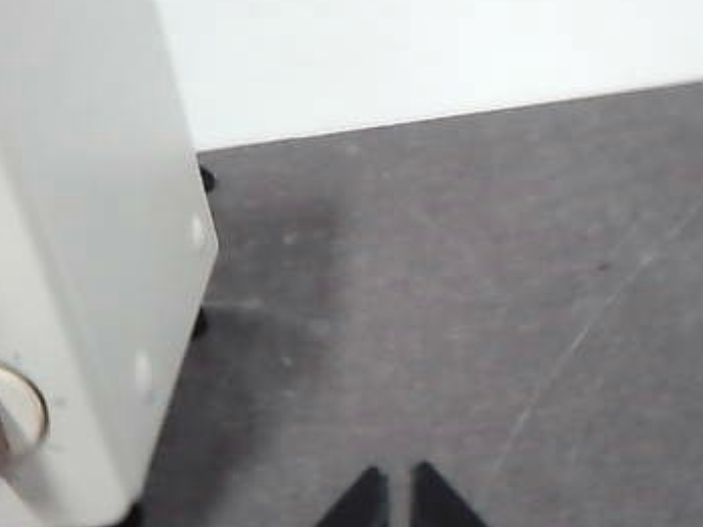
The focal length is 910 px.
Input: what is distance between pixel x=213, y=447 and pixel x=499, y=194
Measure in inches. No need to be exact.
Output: ~11 inches
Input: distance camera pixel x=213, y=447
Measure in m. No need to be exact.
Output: It's about 0.38 meters away.
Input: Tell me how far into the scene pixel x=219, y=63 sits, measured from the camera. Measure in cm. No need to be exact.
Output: That's 70 centimeters.
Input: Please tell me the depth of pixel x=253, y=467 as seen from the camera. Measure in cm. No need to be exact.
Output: It's about 36 centimeters away.
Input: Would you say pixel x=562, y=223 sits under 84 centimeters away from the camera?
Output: Yes
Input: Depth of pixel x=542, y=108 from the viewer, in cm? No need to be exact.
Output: I'd say 70 centimeters.
